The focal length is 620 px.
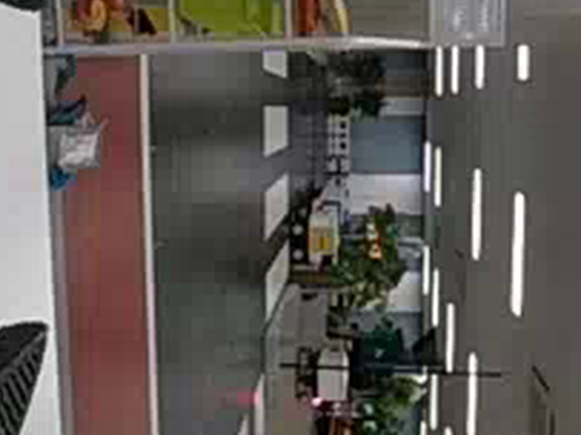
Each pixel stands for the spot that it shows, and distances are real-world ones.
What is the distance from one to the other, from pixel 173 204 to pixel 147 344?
2.745 feet

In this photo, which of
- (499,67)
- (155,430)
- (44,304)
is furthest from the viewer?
(499,67)

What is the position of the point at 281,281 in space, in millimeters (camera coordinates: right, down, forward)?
(-107, 784, 7779)

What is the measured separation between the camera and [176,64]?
365.4 cm

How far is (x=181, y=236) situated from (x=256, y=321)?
258.7cm

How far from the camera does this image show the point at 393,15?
204.4 cm

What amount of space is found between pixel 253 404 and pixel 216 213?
2.330m

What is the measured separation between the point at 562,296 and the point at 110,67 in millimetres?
3966

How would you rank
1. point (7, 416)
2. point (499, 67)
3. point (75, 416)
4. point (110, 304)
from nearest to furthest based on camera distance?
point (7, 416) < point (75, 416) < point (110, 304) < point (499, 67)

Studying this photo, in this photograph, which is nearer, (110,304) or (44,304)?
(44,304)

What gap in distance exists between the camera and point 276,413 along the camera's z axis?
6.959 metres

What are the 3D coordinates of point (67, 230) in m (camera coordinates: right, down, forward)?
(-0.921, 0.050, 2.573)

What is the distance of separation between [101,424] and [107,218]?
36.46 inches

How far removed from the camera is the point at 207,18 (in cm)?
143.9

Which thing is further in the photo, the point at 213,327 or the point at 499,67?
the point at 499,67

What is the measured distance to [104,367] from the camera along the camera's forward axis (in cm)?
289.2

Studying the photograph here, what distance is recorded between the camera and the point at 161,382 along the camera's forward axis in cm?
350.2

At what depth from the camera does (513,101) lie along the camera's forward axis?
6.441 meters

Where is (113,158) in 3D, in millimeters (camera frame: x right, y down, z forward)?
(-826, -276, 2878)

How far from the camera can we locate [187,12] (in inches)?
57.21

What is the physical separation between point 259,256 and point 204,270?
6.641ft

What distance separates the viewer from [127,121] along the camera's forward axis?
299.4cm

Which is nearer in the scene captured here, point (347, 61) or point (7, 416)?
point (7, 416)
